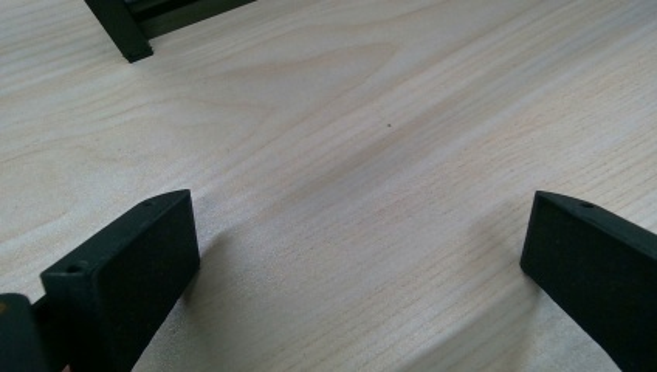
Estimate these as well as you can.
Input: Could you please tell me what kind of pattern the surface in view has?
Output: The surface has a pale wood-grain pattern with fine streaks and curved lines.
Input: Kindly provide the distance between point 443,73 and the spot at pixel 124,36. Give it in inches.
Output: 7.9 inches.
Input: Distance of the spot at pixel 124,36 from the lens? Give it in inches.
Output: 8.2 inches.
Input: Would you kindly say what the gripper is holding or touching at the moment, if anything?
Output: The gripper doesn't appear to be holding anything, as the space between its open fingers is empty.
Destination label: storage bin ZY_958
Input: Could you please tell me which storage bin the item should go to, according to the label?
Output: According to the label, the item should go to storage bin ZY_958.
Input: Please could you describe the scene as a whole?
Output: The camera looks down on a light, wood-patterned surface, with two dark gripper fingers reaching in from the lower left and lower right. Part of a dark, straight-edged object can be seen at the top left. The rest of the surface is mostly bare, apart from a tiny dark speck.
